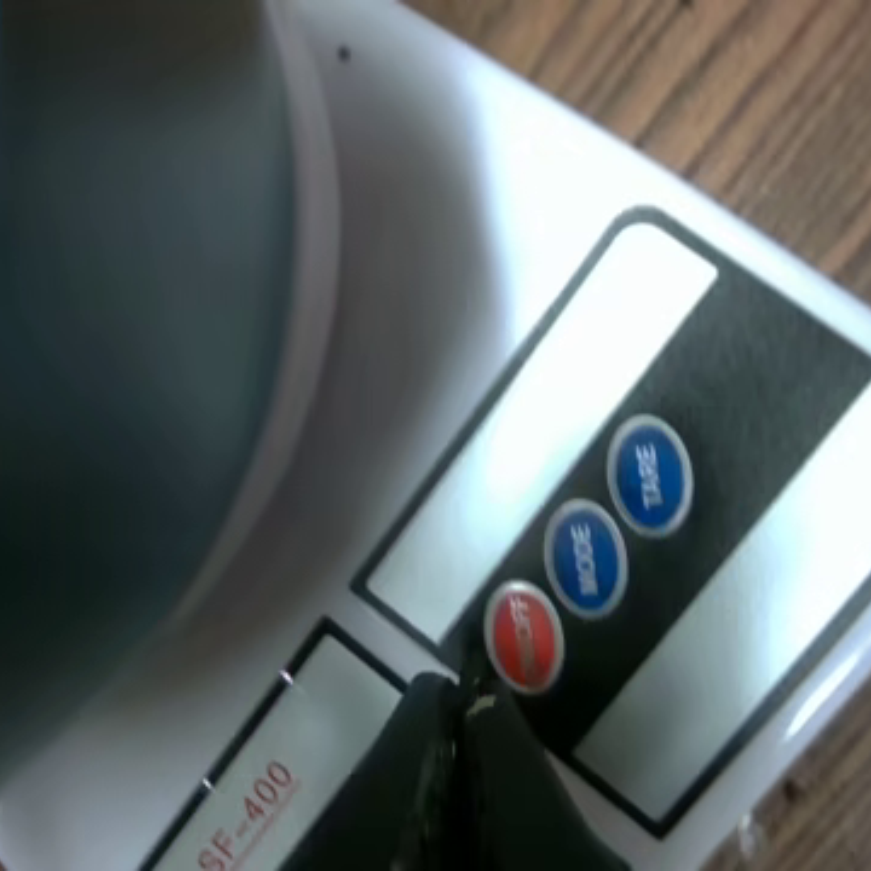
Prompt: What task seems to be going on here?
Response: Pressing a button on a kitchen scale

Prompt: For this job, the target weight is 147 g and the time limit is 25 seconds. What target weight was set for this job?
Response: 147 g

Prompt: Measure the red button seen at 523,635 for me, longest side.
Response: 1.6 cm.

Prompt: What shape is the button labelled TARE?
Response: The TARE button is oval, close to round.

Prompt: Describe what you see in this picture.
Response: A dark gripper tip reaches toward the buttons of a white SF-400 digital scale on a wooden surface, with a large dark rounded surface at the left.

